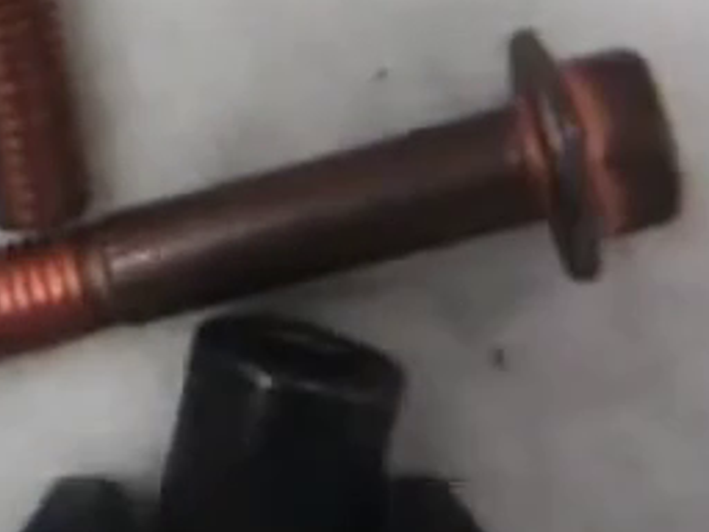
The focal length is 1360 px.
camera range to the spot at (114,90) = 11.4 centimeters
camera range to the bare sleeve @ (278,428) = 10.3 centimeters
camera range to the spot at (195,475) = 10.6 centimeters
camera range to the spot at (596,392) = 12.2 centimeters
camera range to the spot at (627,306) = 12.1 centimeters
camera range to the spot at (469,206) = 10.7 centimeters
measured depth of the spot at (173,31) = 11.4 centimeters
